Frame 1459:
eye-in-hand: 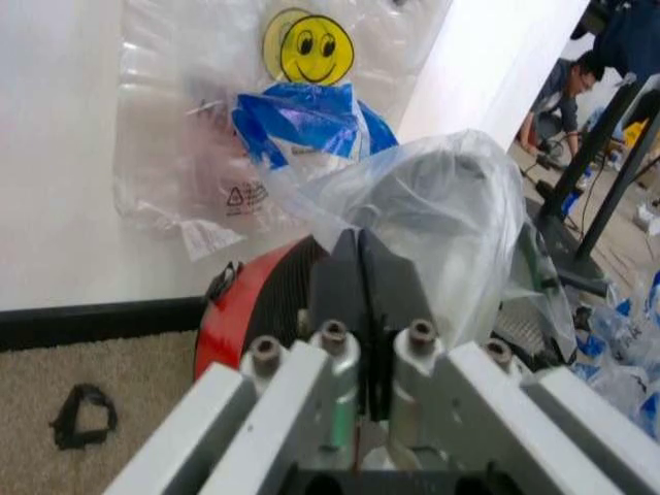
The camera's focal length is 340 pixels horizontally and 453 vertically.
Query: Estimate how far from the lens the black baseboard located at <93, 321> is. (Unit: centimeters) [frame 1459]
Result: around 43.5 cm
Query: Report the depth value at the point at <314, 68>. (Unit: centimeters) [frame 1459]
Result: around 38.0 cm
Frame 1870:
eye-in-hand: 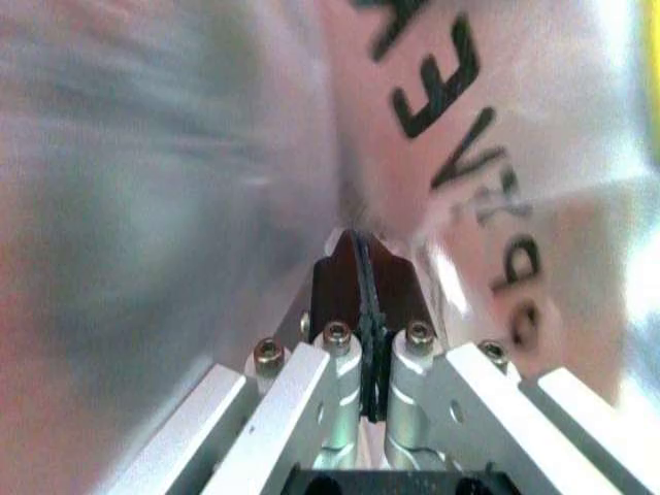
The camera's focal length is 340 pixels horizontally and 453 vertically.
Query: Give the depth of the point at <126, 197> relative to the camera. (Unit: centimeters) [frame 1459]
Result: around 31.9 cm
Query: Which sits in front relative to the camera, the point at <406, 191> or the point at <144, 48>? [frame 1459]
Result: the point at <406, 191>
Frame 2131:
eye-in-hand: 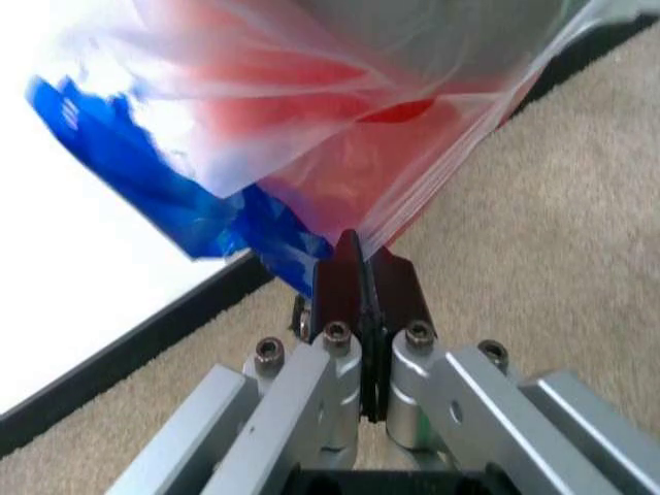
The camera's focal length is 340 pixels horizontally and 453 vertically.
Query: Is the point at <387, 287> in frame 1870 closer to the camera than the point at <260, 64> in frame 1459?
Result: yep
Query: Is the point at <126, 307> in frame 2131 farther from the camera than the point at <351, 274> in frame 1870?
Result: yep
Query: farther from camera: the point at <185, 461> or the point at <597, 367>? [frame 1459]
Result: the point at <597, 367>
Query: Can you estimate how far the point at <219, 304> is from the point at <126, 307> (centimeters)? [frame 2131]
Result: around 11.8 cm
